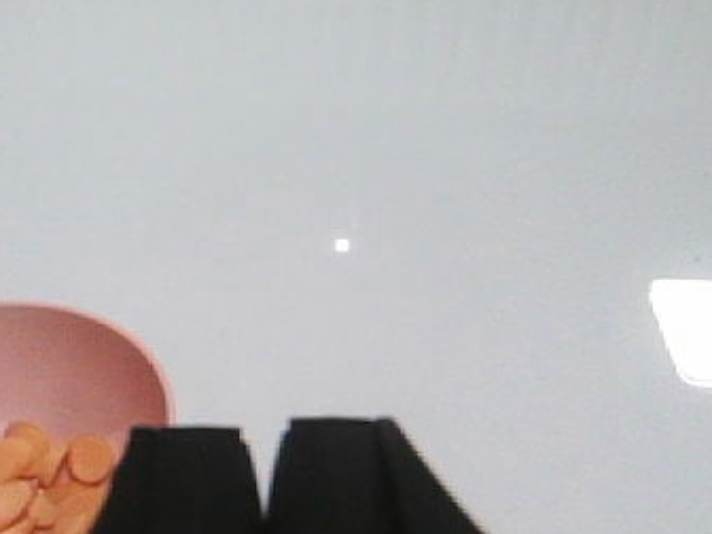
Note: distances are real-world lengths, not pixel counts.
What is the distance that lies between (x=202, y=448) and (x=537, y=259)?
44.2 cm

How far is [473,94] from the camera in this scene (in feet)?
2.221

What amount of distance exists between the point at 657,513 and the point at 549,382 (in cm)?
7.3

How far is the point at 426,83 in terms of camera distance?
68.7 centimetres

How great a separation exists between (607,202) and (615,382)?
0.471ft

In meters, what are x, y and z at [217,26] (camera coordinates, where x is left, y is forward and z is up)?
(0.100, 0.742, 0.174)

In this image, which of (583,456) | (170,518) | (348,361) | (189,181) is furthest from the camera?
(189,181)

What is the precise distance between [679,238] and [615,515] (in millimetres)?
198

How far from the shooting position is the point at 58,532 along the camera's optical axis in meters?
0.357

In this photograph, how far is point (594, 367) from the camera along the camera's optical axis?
0.477 meters

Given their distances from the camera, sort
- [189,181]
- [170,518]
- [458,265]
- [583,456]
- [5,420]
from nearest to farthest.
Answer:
[170,518] → [5,420] → [583,456] → [458,265] → [189,181]

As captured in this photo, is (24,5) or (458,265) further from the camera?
(24,5)

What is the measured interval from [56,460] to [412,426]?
0.145 m

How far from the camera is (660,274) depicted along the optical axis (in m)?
0.537

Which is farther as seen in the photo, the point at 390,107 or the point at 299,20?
the point at 299,20

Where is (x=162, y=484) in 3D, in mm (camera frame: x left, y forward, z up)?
(19, 104, -22)

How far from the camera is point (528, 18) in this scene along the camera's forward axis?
77.5 centimetres

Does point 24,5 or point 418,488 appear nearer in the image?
point 418,488

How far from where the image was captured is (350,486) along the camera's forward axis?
10.7cm

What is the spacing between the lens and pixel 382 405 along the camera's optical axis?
0.446m

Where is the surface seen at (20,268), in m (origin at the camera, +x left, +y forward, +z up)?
(0.166, 0.504, -0.001)

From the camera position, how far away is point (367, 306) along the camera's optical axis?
500mm

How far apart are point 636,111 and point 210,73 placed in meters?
0.271
